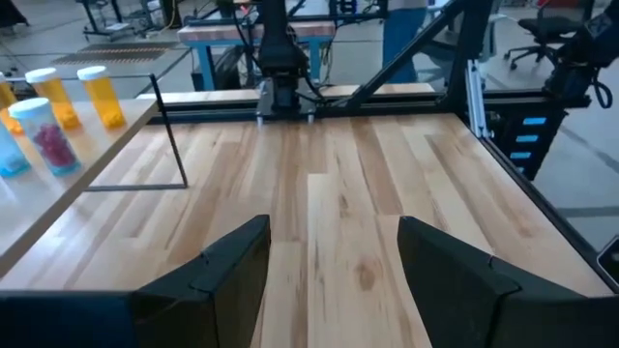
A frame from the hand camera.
Gripper-to-pale yellow bottle at (93, 75) alignment offset, please. Answer in a sentence. -> The offset is 23.4 cm to the left and 4.4 cm up.
For the white cap at (37, 76), give the up-or-down offset from the gripper's boresight in the wrist image. Tell me briefly. -> Approximately 4.3 cm up.
How far left/right must the TCP travel to sit in line with the white cap at (37, 76)? Tell me briefly. -> About 28.9 cm to the left.
What's the along-axis gap between the gripper tips and the pale yellow bottle at (93, 75)? Tell me briefly. -> Around 23.5 cm to go.
Forward gap along the approach axis between gripper tips and the white cap at (37, 76)? Tell me briefly. -> That'd be 23.3 cm.
